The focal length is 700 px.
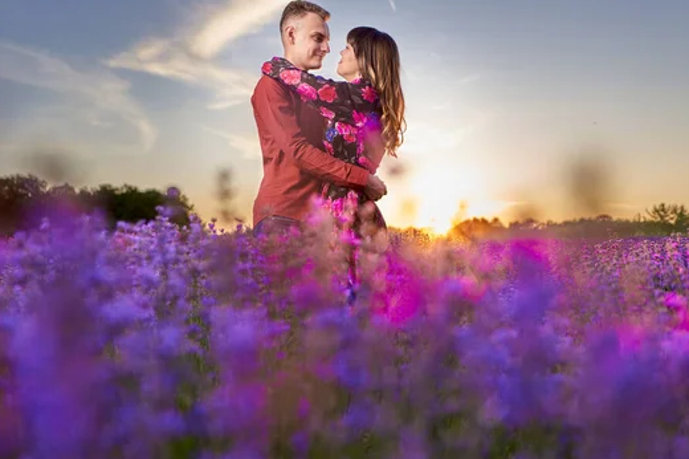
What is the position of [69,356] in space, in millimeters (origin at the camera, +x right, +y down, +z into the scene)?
(-420, 193, 1077)

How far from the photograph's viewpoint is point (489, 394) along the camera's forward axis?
200cm

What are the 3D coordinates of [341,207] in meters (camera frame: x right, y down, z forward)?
(-0.02, -0.15, 4.78)

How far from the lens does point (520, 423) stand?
1927 millimetres

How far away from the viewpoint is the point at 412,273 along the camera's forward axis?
2.89 m

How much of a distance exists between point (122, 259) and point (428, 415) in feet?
8.87

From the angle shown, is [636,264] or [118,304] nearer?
[118,304]

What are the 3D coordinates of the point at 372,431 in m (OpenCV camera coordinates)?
(0.08, 0.58, 2.02)

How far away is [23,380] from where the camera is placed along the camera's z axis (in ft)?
4.36

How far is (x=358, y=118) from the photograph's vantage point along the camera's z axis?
4709 mm

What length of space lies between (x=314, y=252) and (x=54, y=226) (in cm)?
141

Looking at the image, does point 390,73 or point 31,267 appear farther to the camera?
point 390,73

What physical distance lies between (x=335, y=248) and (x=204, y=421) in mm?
2194

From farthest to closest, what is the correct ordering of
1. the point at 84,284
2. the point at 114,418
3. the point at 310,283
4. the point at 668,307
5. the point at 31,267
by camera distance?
1. the point at 668,307
2. the point at 31,267
3. the point at 310,283
4. the point at 84,284
5. the point at 114,418

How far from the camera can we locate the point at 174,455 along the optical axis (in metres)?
1.94

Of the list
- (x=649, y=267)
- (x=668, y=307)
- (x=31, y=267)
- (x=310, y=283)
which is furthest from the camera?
(x=649, y=267)

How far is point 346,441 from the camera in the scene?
1.86 metres

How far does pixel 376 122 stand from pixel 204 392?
2.95 m

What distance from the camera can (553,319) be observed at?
362 centimetres

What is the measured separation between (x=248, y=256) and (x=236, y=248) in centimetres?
22

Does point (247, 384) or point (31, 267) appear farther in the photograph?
point (31, 267)

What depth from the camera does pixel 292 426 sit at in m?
1.88

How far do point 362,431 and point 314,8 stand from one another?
3.67 m
